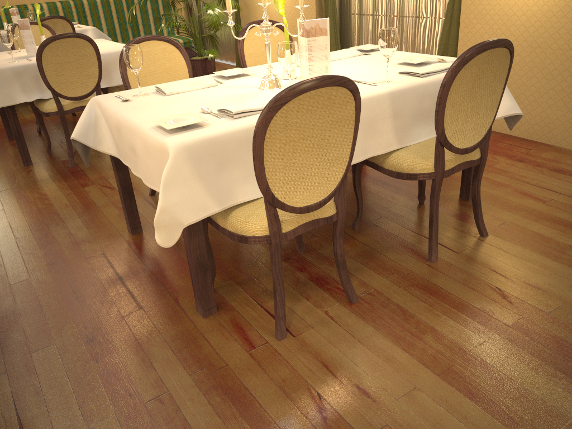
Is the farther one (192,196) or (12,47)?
(12,47)

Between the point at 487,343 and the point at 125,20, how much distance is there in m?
7.63

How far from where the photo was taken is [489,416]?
4.92 feet

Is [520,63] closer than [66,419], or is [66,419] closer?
[66,419]

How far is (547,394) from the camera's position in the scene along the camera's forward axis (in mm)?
1559

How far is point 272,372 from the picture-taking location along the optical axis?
1.73m

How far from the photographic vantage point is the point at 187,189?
5.52ft

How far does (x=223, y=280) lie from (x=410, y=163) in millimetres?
985

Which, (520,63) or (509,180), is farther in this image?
(520,63)

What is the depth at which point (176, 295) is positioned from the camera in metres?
2.18

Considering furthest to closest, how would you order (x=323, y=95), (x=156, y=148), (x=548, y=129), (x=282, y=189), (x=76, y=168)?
(x=76, y=168)
(x=548, y=129)
(x=156, y=148)
(x=282, y=189)
(x=323, y=95)

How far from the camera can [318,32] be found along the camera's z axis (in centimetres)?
232

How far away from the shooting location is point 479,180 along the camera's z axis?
233cm

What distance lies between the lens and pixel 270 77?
2.27m

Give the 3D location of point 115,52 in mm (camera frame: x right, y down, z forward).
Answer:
(-1354, -1283, 3932)

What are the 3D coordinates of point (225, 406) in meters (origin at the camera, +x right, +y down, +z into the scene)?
(-0.20, 0.62, 1.61)

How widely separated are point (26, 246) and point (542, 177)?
9.88 ft

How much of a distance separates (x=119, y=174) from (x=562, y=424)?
7.11 feet

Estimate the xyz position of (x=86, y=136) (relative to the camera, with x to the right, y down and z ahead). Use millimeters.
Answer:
(-924, -363, 2292)

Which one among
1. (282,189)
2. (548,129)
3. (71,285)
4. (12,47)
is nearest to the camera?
(282,189)

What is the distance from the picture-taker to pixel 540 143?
11.6 feet

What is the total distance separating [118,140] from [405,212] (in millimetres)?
1534

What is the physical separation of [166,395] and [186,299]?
0.54m
